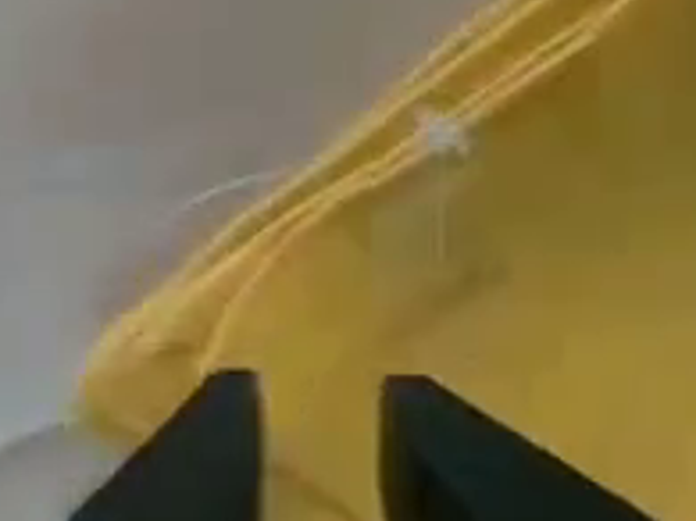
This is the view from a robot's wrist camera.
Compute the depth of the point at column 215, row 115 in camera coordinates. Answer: about 0.126 m
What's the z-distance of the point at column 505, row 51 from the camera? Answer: about 0.119 m
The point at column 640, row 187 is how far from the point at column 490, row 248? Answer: about 0.017 m
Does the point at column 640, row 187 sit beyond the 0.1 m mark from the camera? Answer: yes
